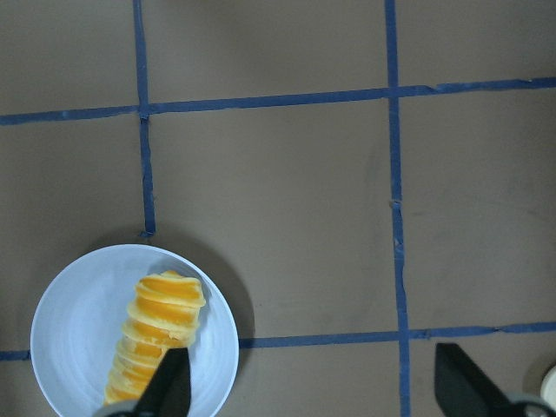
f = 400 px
- Can you tell how far the point at 530,153 is from the camera? Report lengths in cm. Roughly is fine.
- 39 cm
- Distance between the point at 375,338 and the point at 536,122 please
Report lengths in cm. Roughly is fine.
- 26 cm
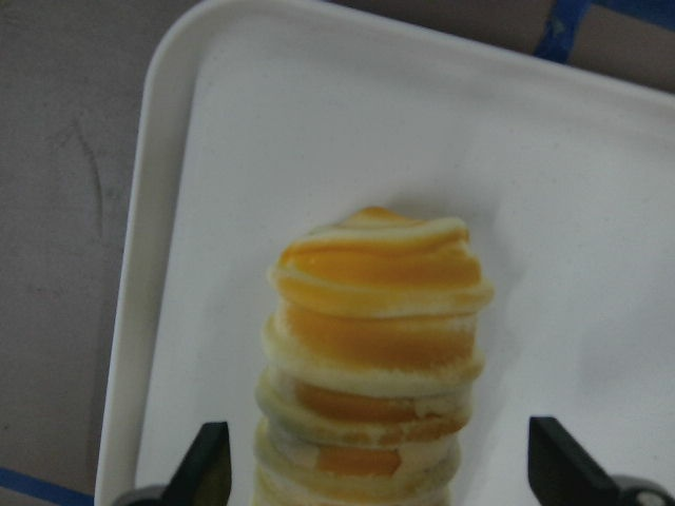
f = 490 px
- Can you tell how far the point at 33,21 is from the camera? Report lengths in cm. Roughly is fine.
- 15 cm
- Distance between the point at 109,358 and the point at 424,272 please
Report lengths in cm. Roughly is fine.
- 13 cm
